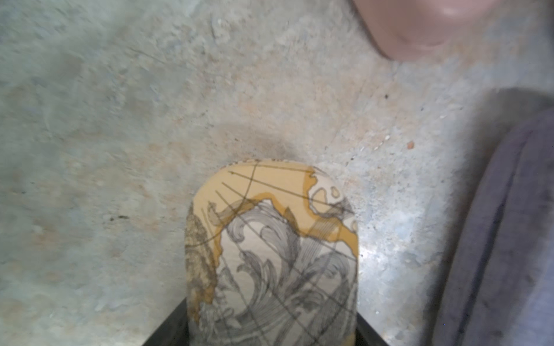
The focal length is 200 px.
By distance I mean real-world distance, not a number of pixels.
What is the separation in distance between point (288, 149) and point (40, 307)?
0.14 m

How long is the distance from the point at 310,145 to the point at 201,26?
6.8cm

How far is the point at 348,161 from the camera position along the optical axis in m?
0.10

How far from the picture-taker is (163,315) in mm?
95

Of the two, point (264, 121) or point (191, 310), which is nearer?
point (191, 310)

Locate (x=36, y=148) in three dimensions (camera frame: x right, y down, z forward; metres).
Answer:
(-0.110, -0.011, 0.084)

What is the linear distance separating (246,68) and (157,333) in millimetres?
99

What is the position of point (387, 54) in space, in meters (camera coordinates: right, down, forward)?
(0.048, -0.049, 0.091)

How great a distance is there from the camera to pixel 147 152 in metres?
0.09

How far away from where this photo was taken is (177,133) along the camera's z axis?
0.09 metres

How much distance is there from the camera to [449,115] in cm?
9.8

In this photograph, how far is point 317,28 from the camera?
0.295 feet

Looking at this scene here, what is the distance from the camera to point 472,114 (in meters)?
0.10

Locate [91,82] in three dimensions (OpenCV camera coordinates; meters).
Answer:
(-0.082, -0.037, 0.084)

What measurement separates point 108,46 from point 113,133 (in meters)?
0.03

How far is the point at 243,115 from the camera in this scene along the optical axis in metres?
0.09

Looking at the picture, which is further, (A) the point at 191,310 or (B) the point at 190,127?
(B) the point at 190,127

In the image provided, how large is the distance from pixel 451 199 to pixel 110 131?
16.7 cm

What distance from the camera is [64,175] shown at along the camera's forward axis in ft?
0.28

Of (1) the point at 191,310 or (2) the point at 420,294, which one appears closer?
(1) the point at 191,310

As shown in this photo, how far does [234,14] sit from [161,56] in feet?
0.12
